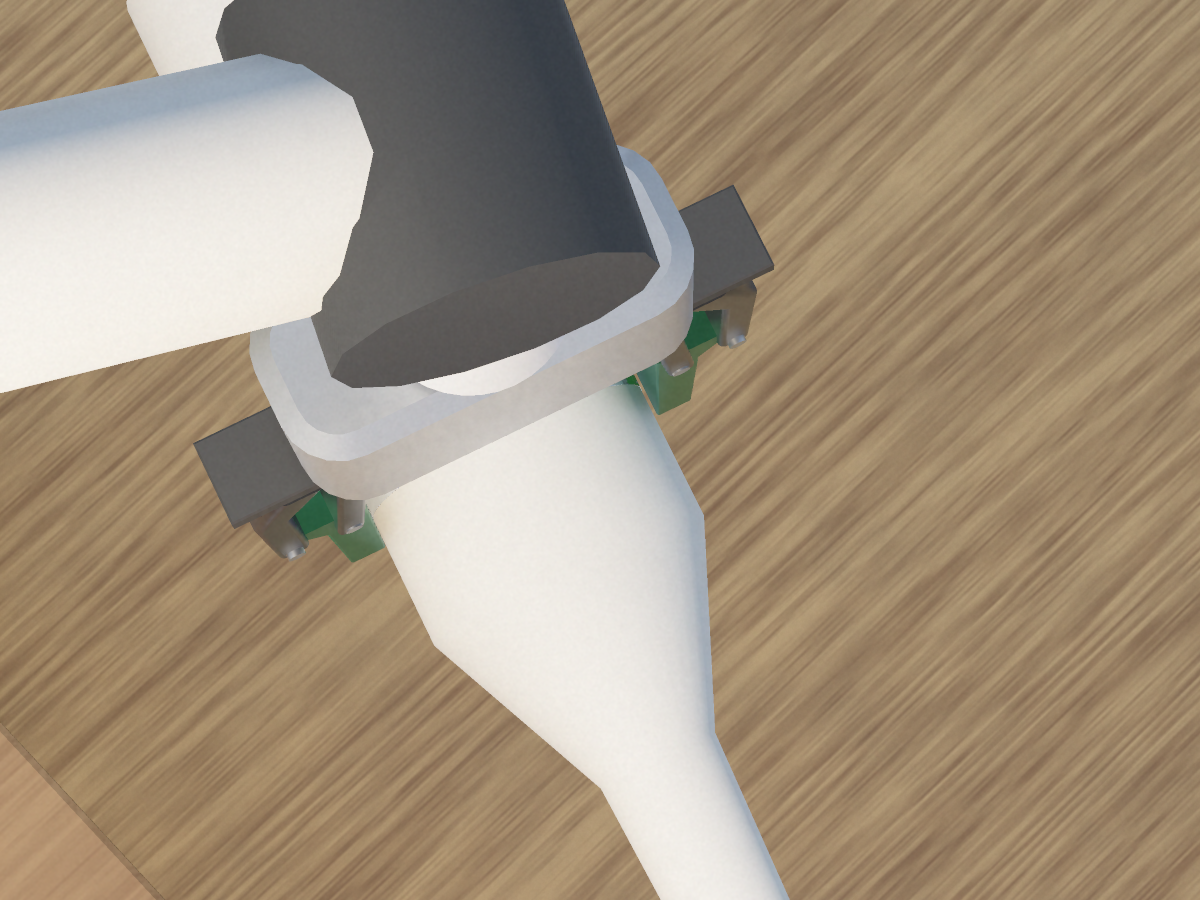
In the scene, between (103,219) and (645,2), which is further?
(645,2)

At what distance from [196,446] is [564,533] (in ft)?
0.39

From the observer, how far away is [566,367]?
0.81 meters

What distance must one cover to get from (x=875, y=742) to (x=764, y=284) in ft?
0.83

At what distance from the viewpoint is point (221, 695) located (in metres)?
2.02

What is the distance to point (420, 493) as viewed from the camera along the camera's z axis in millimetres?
957

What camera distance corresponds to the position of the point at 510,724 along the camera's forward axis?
2.02 meters

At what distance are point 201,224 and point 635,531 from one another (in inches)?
12.36

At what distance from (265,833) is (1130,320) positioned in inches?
20.98

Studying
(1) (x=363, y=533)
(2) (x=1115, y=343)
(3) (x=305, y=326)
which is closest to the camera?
(3) (x=305, y=326)

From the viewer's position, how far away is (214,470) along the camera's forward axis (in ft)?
2.81

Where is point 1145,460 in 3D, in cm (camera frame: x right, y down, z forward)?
(28.9, 0.6, 205.0)

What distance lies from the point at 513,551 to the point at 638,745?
5.8 cm

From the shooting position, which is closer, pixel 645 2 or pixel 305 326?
pixel 305 326

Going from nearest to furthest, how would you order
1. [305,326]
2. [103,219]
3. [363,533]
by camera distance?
[103,219]
[305,326]
[363,533]

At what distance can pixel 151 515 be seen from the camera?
203.9 centimetres

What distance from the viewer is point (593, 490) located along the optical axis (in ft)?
3.11

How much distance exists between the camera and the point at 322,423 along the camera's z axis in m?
0.80

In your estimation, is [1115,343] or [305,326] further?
[1115,343]

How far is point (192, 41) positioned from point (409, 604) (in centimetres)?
106.6

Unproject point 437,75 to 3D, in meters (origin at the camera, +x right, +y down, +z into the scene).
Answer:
(-0.028, -0.064, 0.661)

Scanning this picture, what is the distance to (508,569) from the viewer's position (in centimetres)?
94.6

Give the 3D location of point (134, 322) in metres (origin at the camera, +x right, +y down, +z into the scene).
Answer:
(-0.079, -0.022, 0.653)
